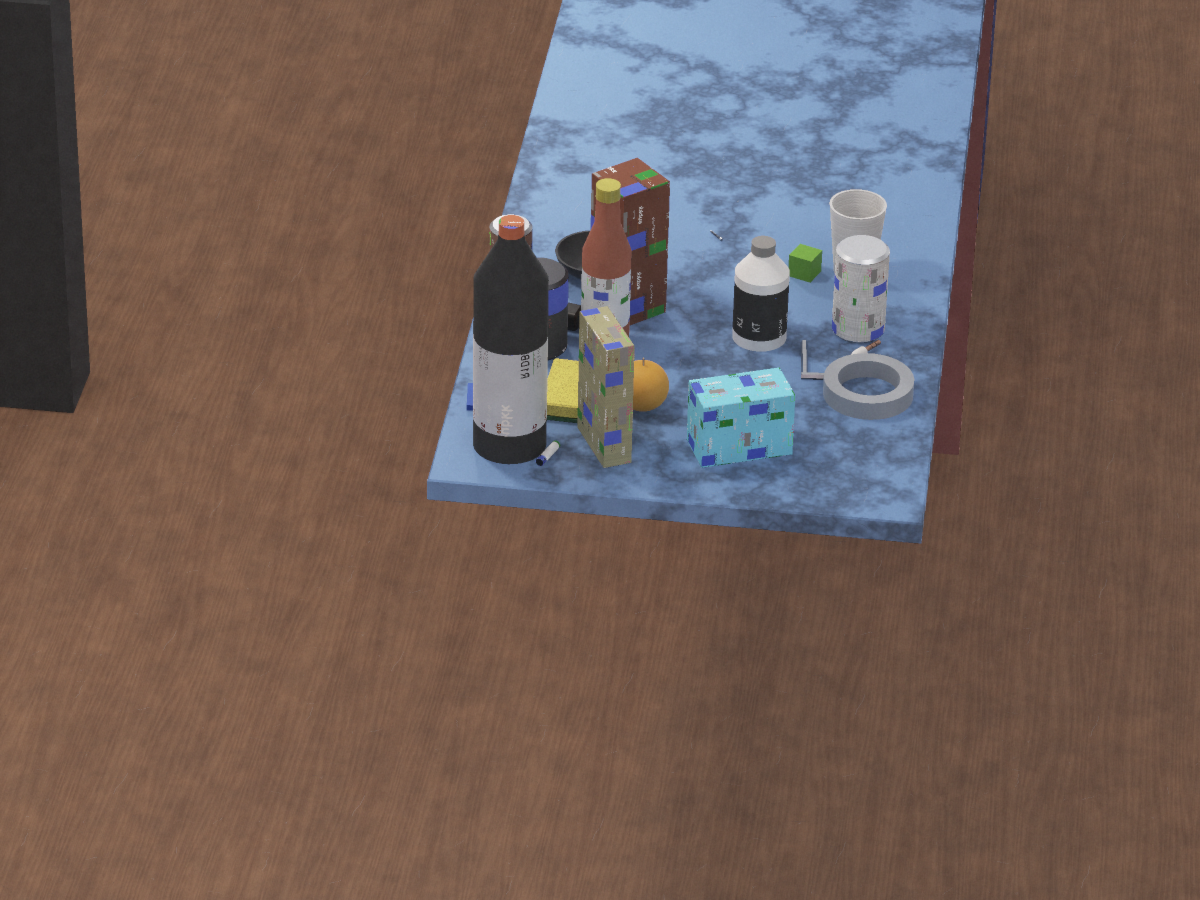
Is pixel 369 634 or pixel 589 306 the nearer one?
pixel 589 306

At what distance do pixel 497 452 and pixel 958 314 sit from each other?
63.41 inches

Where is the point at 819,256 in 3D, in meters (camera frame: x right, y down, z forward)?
(0.278, -0.245, 5.635)

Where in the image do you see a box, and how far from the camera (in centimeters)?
(740, 417), 526.3 centimeters

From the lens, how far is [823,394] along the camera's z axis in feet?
17.781

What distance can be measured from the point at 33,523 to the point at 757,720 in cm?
116.6

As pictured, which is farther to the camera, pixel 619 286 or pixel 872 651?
pixel 872 651

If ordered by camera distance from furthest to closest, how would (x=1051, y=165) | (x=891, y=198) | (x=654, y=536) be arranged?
1. (x=1051, y=165)
2. (x=654, y=536)
3. (x=891, y=198)

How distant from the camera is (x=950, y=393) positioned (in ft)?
22.363

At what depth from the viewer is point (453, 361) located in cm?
706.8

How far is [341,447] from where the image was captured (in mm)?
6864

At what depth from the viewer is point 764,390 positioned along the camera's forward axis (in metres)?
5.272

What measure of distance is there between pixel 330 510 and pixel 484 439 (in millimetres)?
1472

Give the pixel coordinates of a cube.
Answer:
(805, 263)

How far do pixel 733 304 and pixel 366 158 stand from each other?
2174mm

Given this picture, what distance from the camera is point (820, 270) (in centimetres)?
565.2

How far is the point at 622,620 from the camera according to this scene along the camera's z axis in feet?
21.360

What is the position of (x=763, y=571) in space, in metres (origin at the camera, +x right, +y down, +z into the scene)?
(0.243, 0.181, 6.617)

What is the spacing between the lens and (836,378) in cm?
541.0
